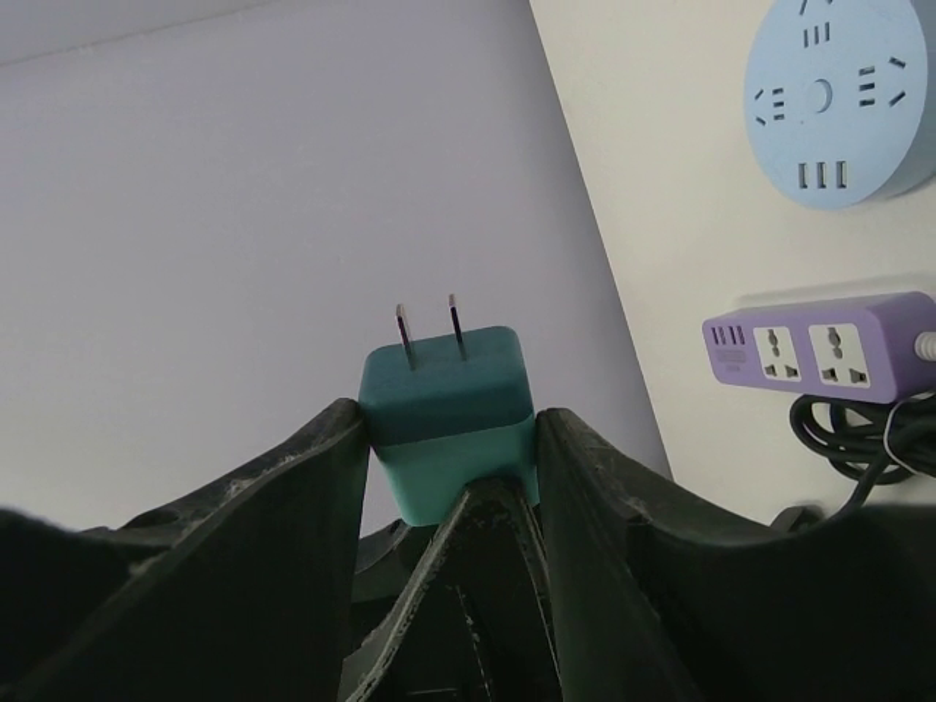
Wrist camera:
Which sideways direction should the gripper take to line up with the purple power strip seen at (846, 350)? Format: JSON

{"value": "right"}

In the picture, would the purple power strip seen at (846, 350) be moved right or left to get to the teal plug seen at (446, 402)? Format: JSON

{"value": "left"}

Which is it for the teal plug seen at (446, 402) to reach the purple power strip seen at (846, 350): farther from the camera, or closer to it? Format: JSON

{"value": "farther"}

